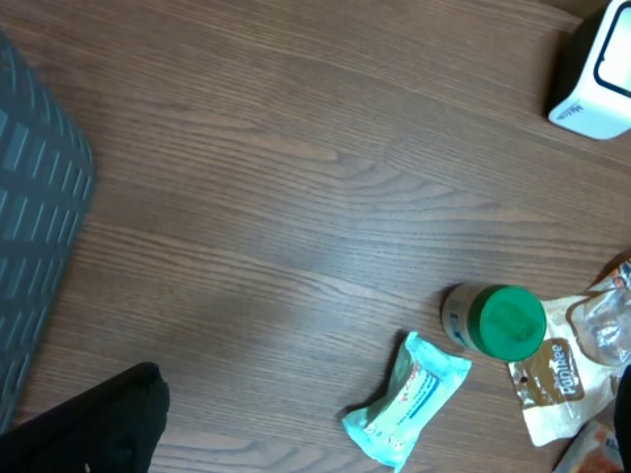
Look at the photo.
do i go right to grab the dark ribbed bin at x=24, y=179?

No.

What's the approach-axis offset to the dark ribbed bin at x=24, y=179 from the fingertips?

~17.0 centimetres.

